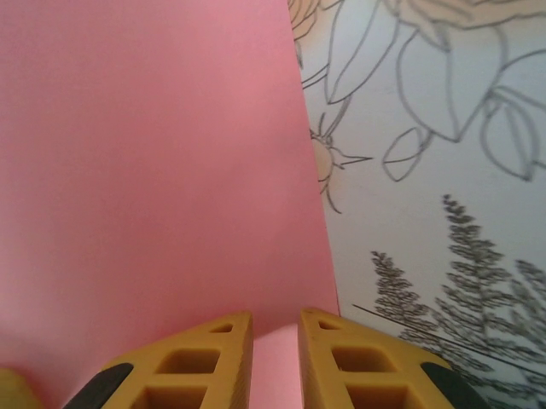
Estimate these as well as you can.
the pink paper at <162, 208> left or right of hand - Left.
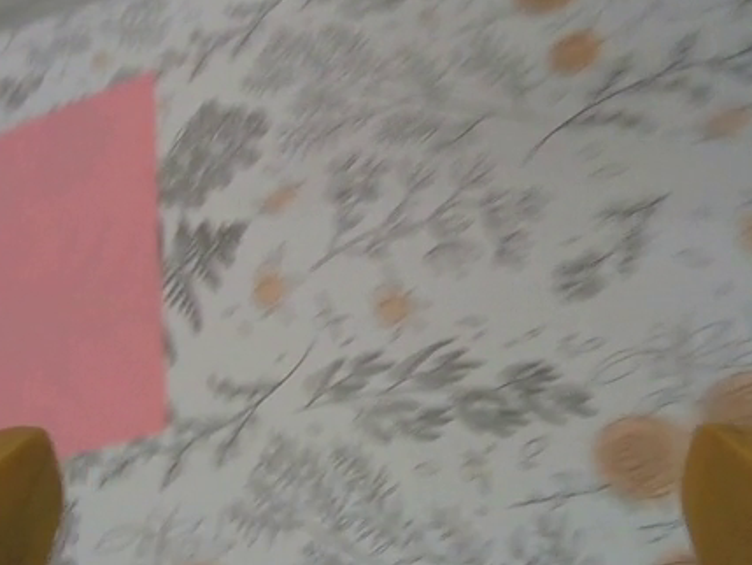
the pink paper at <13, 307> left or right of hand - Left.
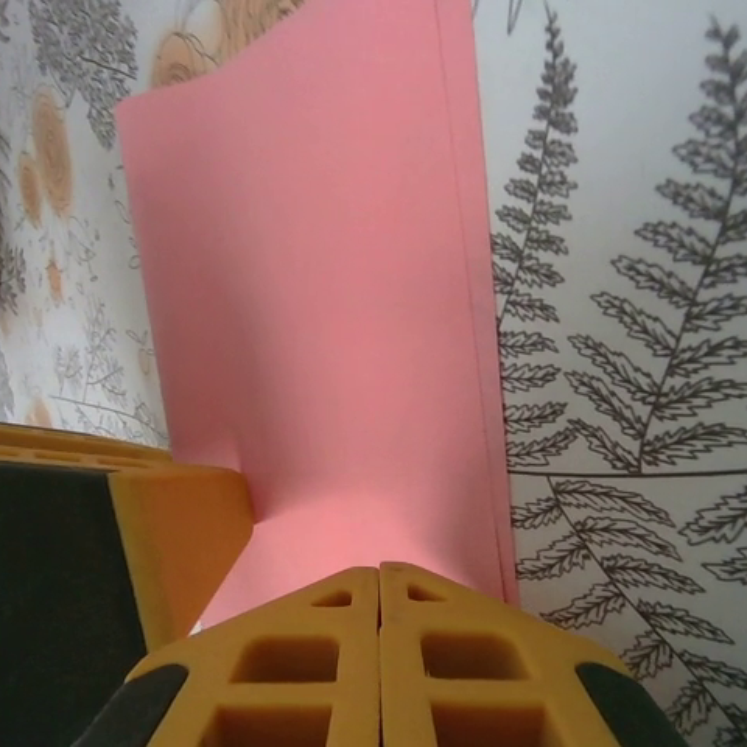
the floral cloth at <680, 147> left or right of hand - Right.
